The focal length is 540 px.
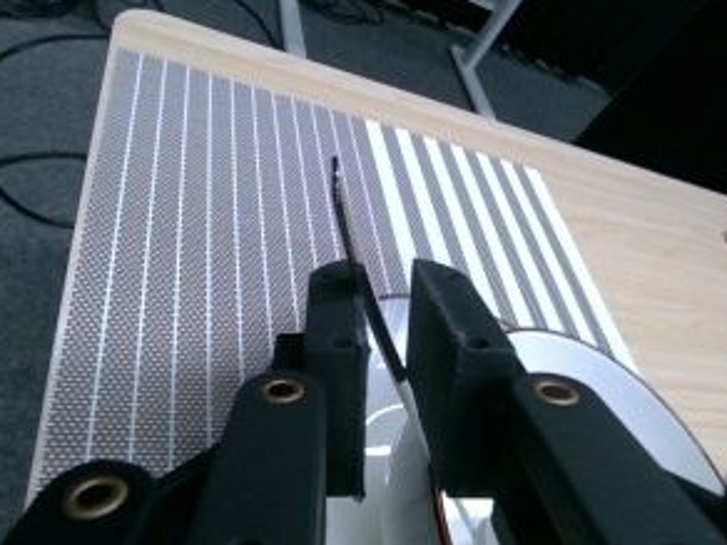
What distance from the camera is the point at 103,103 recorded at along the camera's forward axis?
0.260m

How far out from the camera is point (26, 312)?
0.831m

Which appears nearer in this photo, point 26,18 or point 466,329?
point 466,329

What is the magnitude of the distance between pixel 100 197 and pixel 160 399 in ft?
0.312

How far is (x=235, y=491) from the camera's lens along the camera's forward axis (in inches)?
2.05

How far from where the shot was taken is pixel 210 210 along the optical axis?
0.820ft

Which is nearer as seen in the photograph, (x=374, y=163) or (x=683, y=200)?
(x=374, y=163)

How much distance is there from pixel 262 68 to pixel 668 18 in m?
2.848

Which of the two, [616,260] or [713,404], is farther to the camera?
[616,260]

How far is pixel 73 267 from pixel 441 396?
0.172m

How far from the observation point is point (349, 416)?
78 mm

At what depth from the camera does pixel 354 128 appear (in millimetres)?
344

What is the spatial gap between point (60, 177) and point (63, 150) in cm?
7.9

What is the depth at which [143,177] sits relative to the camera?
0.243 meters

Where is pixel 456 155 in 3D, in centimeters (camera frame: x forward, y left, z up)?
(38.2, -6.5, 8.2)

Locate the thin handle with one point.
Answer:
(339, 207)

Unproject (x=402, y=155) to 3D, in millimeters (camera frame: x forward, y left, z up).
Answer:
(350, -24, 75)

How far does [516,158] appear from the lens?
1.377 ft
